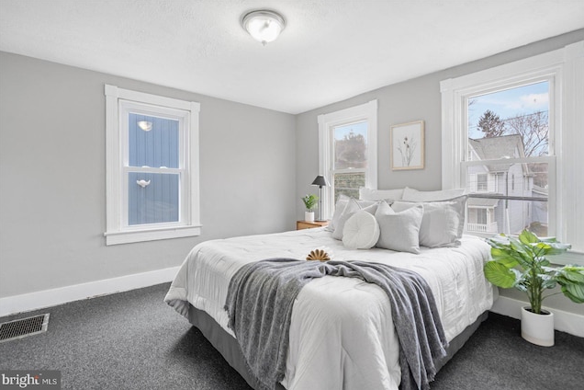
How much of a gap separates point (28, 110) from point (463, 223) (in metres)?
4.28

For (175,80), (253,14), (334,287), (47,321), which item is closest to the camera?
(334,287)

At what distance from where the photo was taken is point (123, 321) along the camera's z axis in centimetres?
248

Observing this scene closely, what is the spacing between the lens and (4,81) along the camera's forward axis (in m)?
2.60

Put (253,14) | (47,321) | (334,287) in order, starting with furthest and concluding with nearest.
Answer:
(47,321)
(253,14)
(334,287)

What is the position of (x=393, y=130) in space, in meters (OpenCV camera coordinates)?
(1.27, -0.81, 3.44)

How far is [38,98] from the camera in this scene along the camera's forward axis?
109 inches

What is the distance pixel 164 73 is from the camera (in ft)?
10.2

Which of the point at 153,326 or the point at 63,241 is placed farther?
the point at 63,241

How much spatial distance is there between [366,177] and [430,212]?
4.94ft

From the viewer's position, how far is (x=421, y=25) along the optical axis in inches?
86.6

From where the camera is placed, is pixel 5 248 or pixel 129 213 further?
pixel 129 213

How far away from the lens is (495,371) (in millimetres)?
1808

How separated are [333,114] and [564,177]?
2.73m

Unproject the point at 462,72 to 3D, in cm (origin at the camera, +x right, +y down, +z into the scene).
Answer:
(179, -129, 288)

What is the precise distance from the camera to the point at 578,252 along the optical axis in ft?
7.37

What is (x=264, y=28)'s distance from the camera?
212 centimetres

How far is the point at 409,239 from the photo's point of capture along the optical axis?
7.04 ft

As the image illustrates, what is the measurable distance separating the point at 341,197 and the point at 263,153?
1.72 metres

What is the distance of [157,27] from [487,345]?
11.8 ft

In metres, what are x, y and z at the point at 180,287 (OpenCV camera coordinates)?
(-0.92, 0.76, 2.26)

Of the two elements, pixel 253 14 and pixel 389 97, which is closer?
pixel 253 14

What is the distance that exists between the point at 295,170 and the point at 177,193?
6.71 ft
